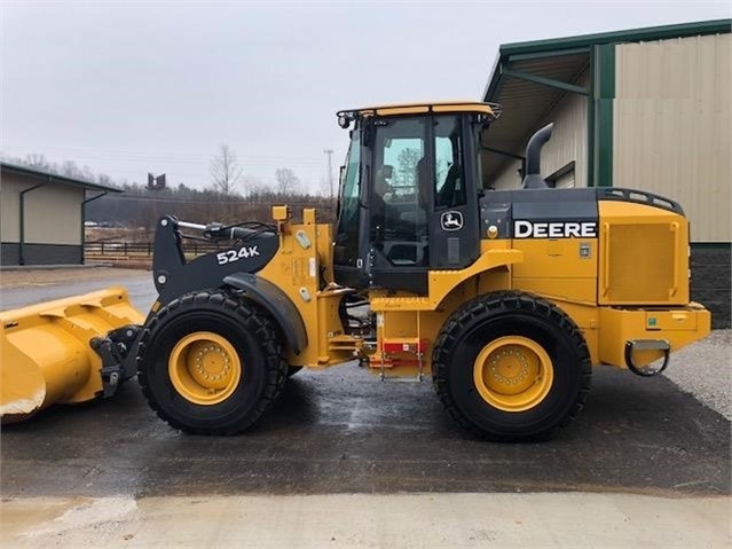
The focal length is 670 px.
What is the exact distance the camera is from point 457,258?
5664mm

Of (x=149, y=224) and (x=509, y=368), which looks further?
(x=149, y=224)

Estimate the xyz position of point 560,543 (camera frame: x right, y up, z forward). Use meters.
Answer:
(1.05, -1.45, 3.58)

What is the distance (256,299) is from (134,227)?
60714mm

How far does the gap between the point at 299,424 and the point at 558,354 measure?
7.62ft

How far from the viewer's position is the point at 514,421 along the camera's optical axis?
17.2 ft

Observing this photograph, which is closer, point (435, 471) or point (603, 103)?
point (435, 471)

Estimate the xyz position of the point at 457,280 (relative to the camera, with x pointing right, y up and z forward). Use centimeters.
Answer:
(77, -5, 556)

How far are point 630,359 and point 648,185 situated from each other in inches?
231

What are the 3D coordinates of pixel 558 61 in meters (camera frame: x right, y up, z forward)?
(3.25, 3.59, 11.22)

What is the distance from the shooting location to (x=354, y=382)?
7.64 meters

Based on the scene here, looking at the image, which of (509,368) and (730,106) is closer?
(509,368)

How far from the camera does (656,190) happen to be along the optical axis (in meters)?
10.5

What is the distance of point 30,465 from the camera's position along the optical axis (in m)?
4.93

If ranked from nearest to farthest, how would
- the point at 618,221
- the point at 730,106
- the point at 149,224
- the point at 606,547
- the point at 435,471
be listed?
the point at 606,547
the point at 435,471
the point at 618,221
the point at 730,106
the point at 149,224

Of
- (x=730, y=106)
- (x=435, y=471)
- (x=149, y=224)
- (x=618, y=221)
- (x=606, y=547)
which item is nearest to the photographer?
(x=606, y=547)

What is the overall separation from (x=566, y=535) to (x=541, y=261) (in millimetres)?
2643

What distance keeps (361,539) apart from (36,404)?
3.35 meters

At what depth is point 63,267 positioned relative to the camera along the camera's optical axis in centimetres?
3288

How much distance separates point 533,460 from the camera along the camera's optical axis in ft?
16.2

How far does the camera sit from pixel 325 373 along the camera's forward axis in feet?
26.7

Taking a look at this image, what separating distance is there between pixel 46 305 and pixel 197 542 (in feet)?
12.8

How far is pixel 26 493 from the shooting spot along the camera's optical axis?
441cm
